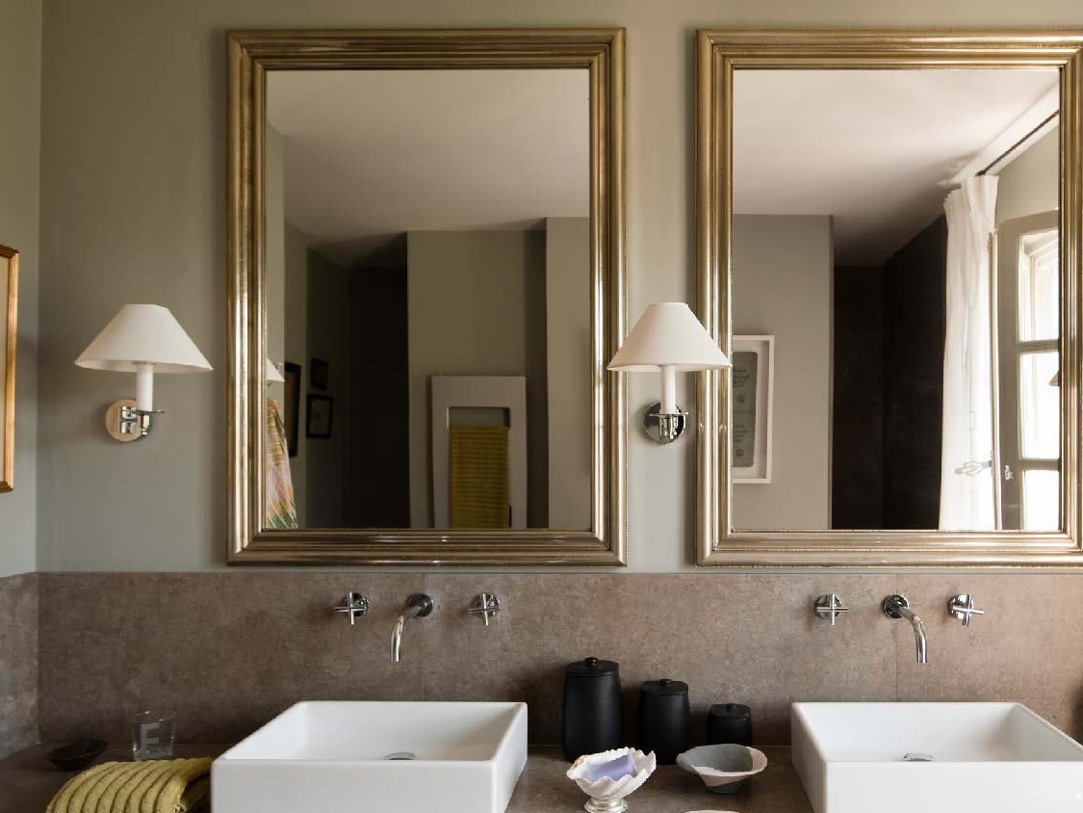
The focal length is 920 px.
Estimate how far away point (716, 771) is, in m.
1.719
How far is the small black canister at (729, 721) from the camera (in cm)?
180.8
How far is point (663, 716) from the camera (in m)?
1.798
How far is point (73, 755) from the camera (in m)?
1.778
